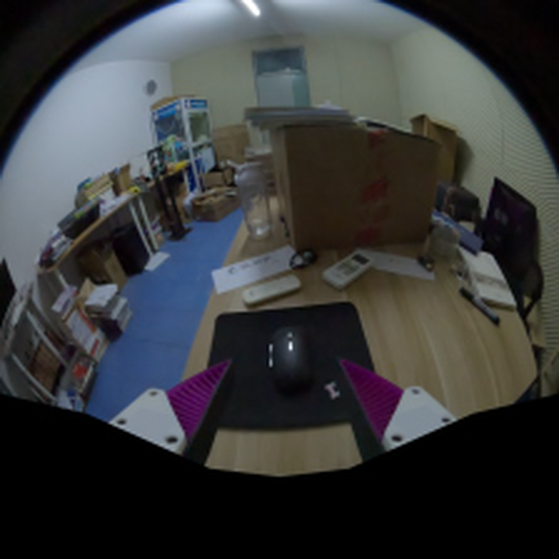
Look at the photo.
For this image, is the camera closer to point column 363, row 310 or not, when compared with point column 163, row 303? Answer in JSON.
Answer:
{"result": true}
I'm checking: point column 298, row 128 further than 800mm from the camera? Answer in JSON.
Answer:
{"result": false}
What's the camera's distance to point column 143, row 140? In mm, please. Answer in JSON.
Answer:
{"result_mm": 2194}
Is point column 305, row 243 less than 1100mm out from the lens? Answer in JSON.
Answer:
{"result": true}
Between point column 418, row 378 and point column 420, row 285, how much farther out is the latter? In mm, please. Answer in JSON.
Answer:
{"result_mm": 152}
